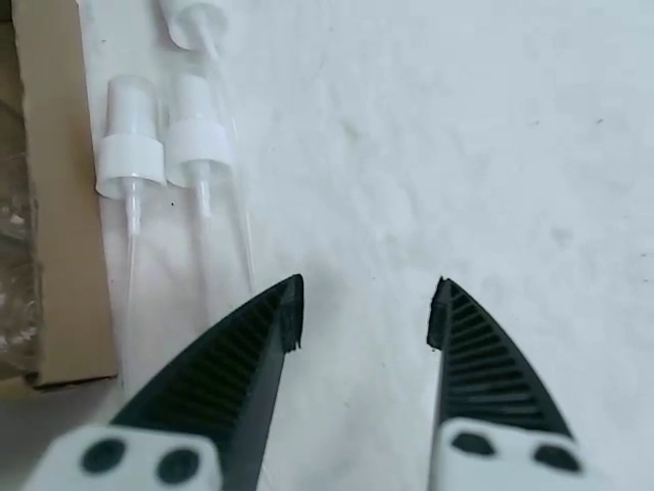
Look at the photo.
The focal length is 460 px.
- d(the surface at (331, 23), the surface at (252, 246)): 4.2 inches
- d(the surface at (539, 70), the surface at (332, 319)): 5.6 inches
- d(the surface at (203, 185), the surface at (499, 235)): 4.7 inches
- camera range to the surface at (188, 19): 7.3 inches
